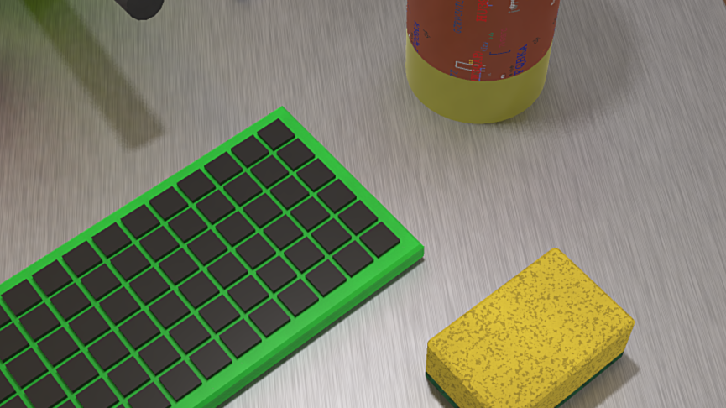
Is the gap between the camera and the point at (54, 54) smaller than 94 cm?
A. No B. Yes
B. Yes

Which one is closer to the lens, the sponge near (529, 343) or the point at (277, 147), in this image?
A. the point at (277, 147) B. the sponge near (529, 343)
B. the sponge near (529, 343)

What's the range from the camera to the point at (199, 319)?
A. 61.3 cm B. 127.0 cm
A. 61.3 cm

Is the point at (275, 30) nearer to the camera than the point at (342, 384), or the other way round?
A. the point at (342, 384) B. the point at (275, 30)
A. the point at (342, 384)

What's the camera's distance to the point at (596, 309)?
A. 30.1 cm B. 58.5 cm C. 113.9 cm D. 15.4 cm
B. 58.5 cm

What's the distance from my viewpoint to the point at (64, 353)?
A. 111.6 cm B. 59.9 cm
B. 59.9 cm

